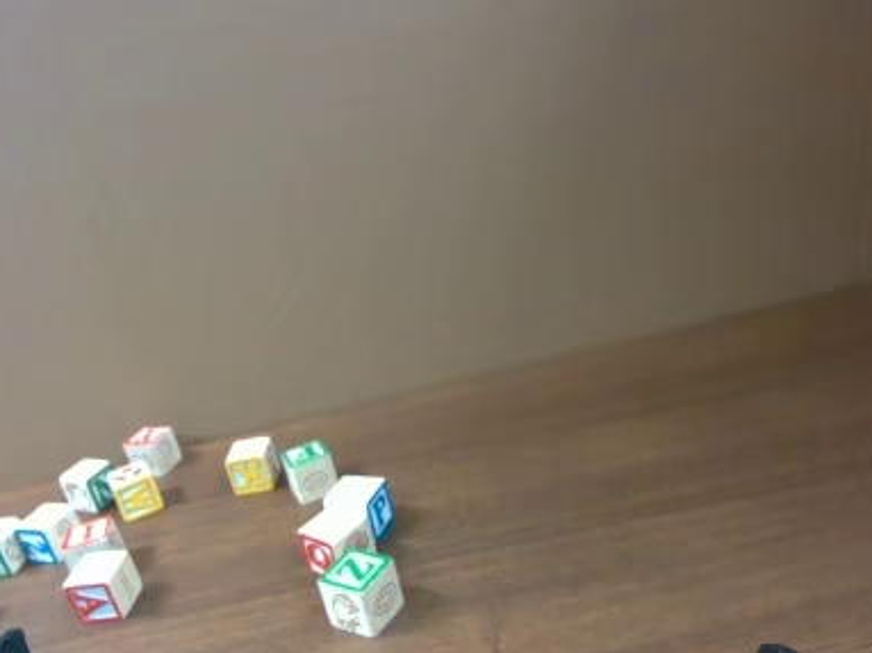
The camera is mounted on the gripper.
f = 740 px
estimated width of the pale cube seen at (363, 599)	5 cm
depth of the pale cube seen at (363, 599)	37 cm
